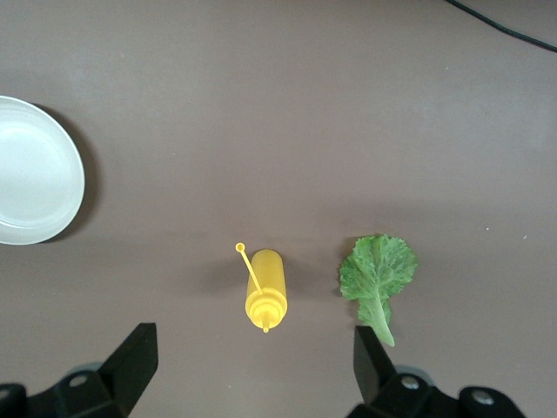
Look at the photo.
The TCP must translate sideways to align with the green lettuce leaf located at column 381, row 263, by 6.5 inches to the right.
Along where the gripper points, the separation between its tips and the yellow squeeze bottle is 7.9 inches.
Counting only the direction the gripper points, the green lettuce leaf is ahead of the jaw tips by 13.1 inches.
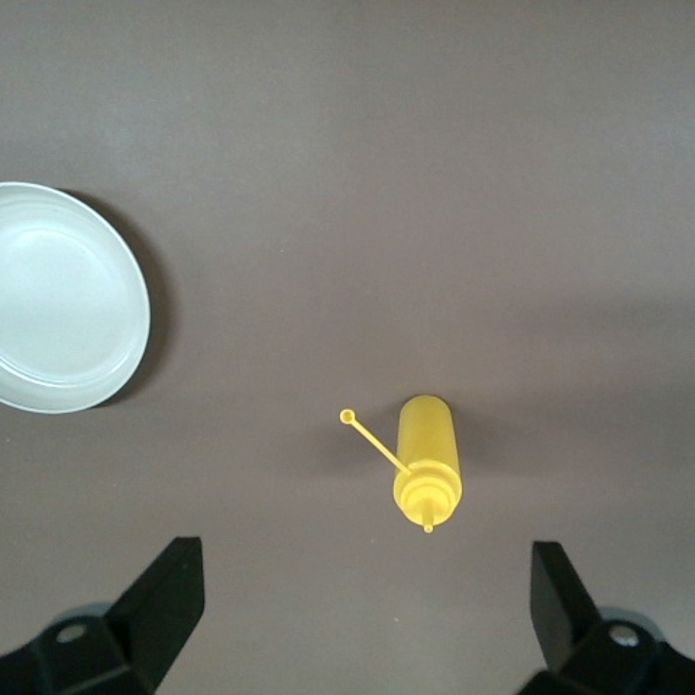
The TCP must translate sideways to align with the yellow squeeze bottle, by 1.0 inches to the right.
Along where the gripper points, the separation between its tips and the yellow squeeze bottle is 8.1 inches.
